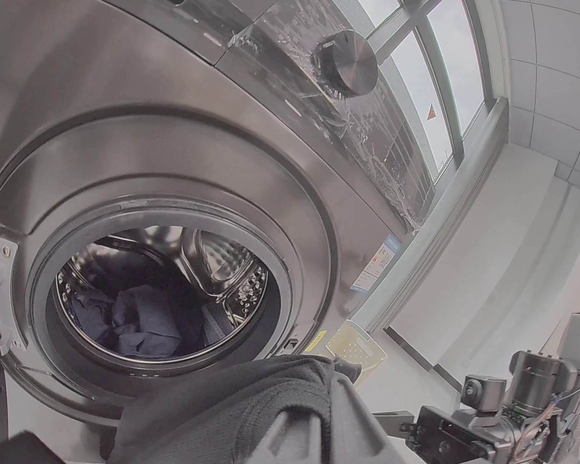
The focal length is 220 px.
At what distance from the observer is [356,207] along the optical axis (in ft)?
0.84

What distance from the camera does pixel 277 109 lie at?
16.4 cm

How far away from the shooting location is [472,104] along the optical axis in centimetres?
152.6

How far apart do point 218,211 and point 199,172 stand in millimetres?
36

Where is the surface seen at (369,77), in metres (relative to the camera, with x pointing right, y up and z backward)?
(0.066, 0.141, -0.169)

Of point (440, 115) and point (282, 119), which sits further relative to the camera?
point (440, 115)

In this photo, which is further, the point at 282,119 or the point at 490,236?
the point at 490,236

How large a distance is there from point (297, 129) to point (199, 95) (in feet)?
0.27

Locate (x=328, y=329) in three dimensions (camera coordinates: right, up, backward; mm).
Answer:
(66, -175, -363)

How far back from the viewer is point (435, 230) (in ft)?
5.36

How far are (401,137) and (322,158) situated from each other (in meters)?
0.12

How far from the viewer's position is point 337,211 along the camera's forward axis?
24.6 cm

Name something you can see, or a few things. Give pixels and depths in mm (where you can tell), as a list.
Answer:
- drum [160, 291]: 433 mm
- garment [203, 433]

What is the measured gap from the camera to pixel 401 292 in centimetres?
182.2

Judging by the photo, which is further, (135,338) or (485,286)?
(485,286)

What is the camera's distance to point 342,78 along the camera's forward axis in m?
0.15

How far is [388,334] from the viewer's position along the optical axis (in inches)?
82.95

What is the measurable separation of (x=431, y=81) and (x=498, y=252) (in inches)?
70.10
